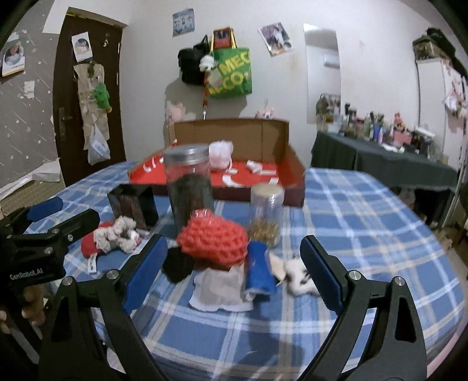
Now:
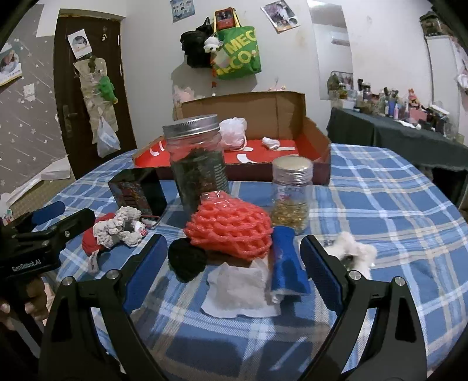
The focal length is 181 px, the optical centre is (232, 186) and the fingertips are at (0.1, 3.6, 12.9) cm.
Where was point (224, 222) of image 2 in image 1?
[209, 235]
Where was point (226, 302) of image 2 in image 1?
[209, 299]
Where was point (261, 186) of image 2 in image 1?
[241, 206]
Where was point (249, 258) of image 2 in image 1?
[228, 264]
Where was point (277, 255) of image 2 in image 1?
[251, 263]
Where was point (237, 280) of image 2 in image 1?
[218, 281]
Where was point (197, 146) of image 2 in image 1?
[190, 170]
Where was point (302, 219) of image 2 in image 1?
[274, 235]
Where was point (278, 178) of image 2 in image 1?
[255, 202]
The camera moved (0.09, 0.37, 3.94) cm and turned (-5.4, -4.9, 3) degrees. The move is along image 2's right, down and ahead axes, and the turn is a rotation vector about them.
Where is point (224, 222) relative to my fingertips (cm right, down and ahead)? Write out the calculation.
In image 1: (209, 235)
Lens distortion: small
With the camera's turn undone = (209, 235) rotated by (5.4, 4.9, -3) degrees = (227, 218)
Disparity in y = 218 - 222 = -4 px, too small to triangulate
Depth ~ 14.4 cm
Right of the camera = (x - centre x) * depth / focal length = (224 - 232) * 14.4 / 181 = -0.6 cm
Down from the camera = (y - centre y) * depth / focal length = (222 - 186) * 14.4 / 181 = 2.9 cm
Offset = (right, down, depth) - fingertips = (-0.6, 2.9, 14.4) - (0.1, 3.6, 12.9) = (-0.7, -0.7, 1.5) cm
Between the fingers? no
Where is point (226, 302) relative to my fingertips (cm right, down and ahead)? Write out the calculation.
In image 1: (209, 299)
Lens distortion: large, but it mostly cancels out here
With the camera's turn undone = (209, 299) rotated by (5.4, 4.9, -3) degrees = (231, 277)
Disparity in y = 277 - 302 = -25 px
Pixels from centre = 277 - 186 = 91 px
Depth = (focal length * move down - pixels from centre * move ahead) / disparity = (181 * 0.37 - 91 * 3.94) / (-25) = (66.97 - 358.54) / (-25) = -291.57 / (-25) = 11.7 cm
Right of the camera ~ -0.5 cm
Down from the camera ~ 8.8 cm
Offset = (right, down, depth) - fingertips = (-0.5, 8.8, 11.7) - (0.1, 3.6, 12.9) = (-0.6, 5.2, -1.2) cm
Between the fingers? no
